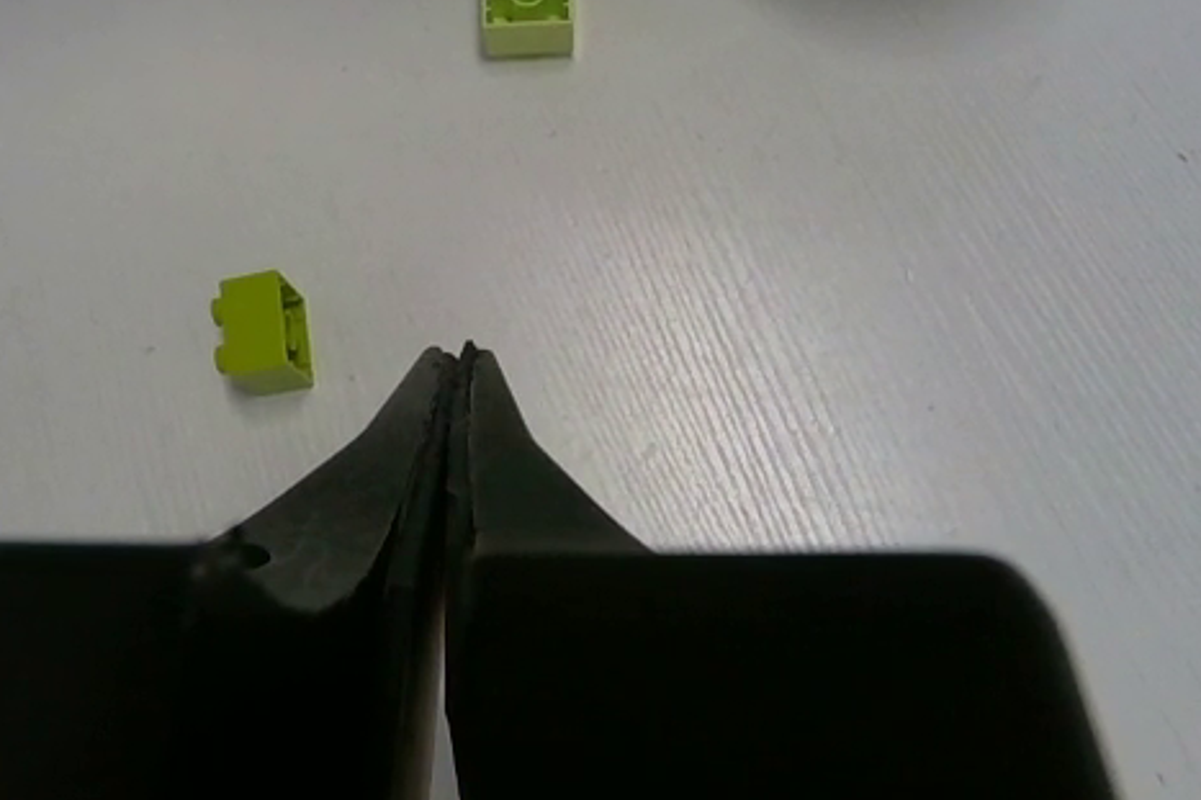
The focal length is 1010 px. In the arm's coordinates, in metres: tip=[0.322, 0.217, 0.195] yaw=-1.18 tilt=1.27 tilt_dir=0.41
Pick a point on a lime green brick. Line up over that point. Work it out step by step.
Lime green brick: pixel (263, 351)
Where the gripper would land: (519, 526)
Gap right in the image ≈ -0.078 m
Gap up in the image ≈ 0.049 m
Image right, in the arm's axes = (cos(yaw), sin(yaw)) = (cos(-1.18), sin(-1.18)) = (0.381, -0.925)
Image up, in the arm's axes = (-sin(yaw), cos(yaw)) = (0.925, 0.381)
Move = gap right × image right + gap up × image up = -0.078 × (0.381, -0.925) + 0.049 × (0.925, 0.381) = (0.016, 0.091) m
Target = tip + move = (0.322, 0.217) + (0.016, 0.091) = (0.338, 0.308) m
Distance to move = √(0.016² + 0.091²) = 0.092 m
Lined up to begin with (within 0.02 m)? 0.092 ≥ 0.02, so no
